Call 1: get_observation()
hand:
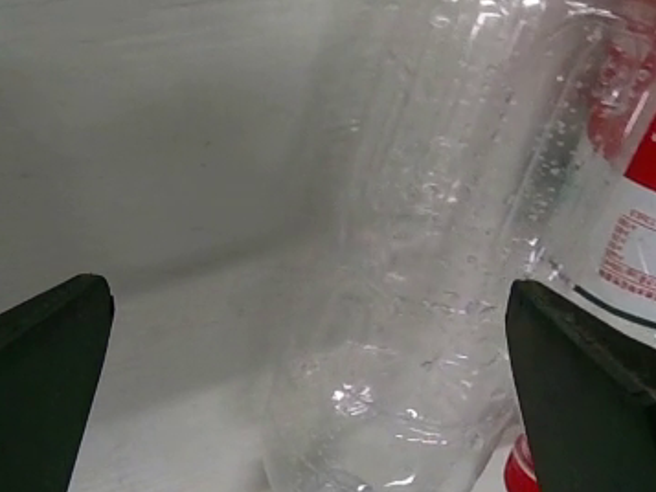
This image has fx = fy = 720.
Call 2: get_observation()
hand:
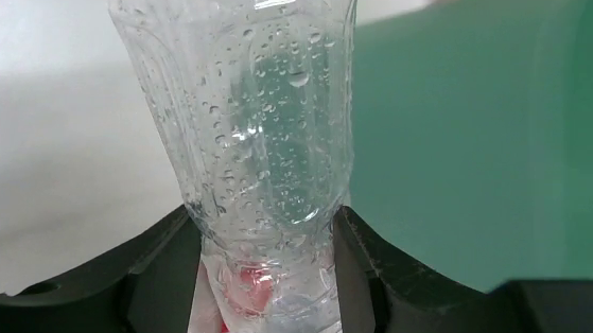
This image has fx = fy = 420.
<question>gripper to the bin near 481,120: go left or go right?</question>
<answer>Right</answer>
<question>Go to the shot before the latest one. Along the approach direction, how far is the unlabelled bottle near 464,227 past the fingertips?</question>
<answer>6 cm</answer>
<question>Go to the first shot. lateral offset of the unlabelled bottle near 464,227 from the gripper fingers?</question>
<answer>5 cm to the right</answer>
